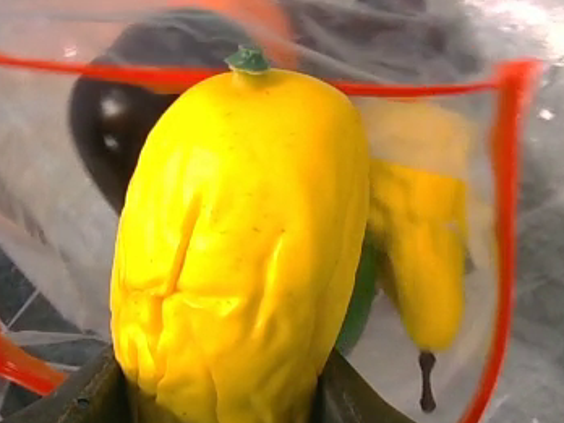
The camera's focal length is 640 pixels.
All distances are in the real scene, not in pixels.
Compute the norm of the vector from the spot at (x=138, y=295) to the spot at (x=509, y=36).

24.3 centimetres.

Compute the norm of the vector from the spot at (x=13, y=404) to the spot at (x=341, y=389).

46.5 centimetres.

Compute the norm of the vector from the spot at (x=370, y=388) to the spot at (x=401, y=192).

7.9 centimetres.

